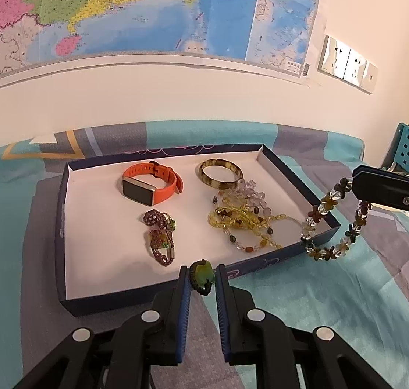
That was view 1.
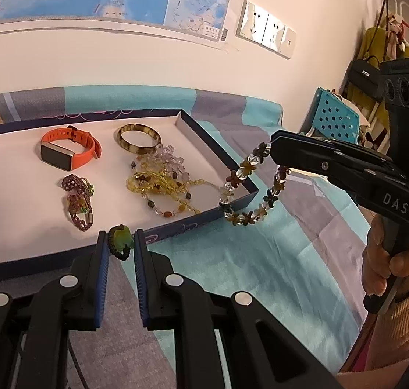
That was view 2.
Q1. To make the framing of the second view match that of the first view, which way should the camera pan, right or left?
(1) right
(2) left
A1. (2) left

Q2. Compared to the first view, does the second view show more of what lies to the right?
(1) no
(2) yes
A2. (2) yes

